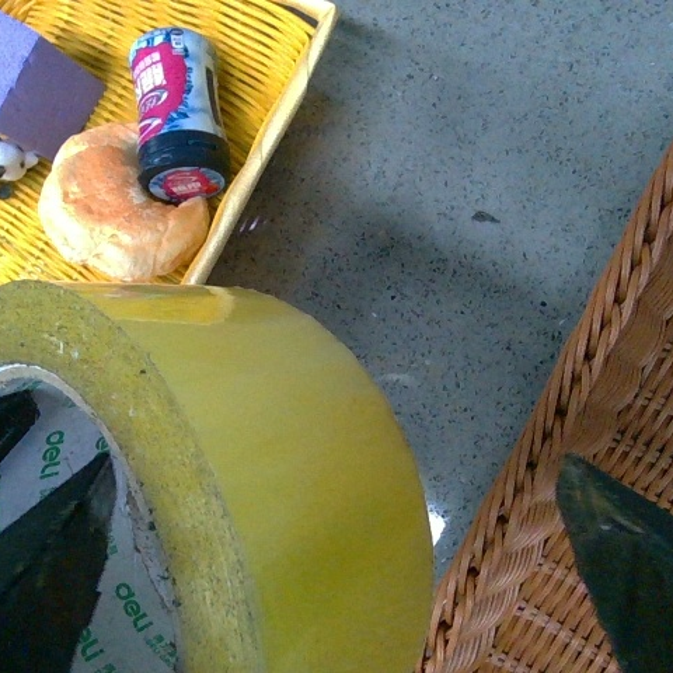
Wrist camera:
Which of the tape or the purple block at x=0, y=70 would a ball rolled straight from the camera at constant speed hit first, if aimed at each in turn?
the tape
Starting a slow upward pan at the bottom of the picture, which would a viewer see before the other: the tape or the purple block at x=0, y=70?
the tape
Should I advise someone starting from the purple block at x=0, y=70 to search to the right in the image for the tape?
yes
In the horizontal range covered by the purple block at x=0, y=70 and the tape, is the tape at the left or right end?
right
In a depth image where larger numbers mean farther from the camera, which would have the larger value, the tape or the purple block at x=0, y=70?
the purple block
